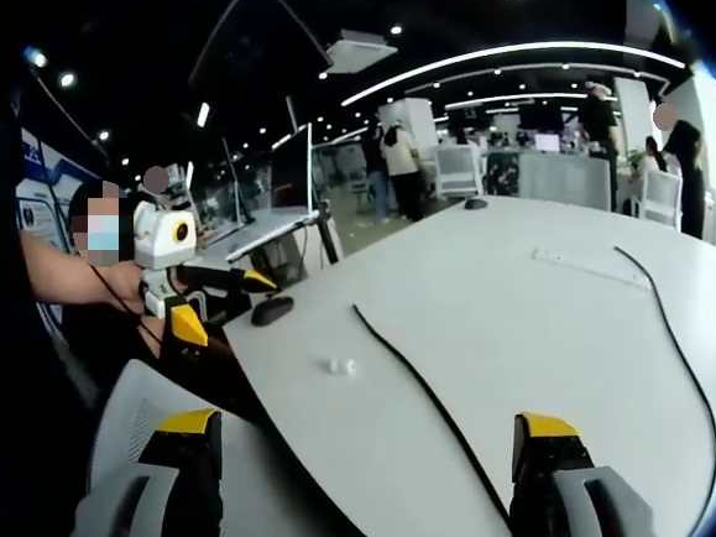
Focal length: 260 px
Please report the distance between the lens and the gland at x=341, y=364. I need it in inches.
13.8
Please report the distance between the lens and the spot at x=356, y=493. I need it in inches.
6.9
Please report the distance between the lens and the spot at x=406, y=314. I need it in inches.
16.9
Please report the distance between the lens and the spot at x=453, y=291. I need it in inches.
18.1
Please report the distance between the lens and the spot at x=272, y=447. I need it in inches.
10.5
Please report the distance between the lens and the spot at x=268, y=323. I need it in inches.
19.8
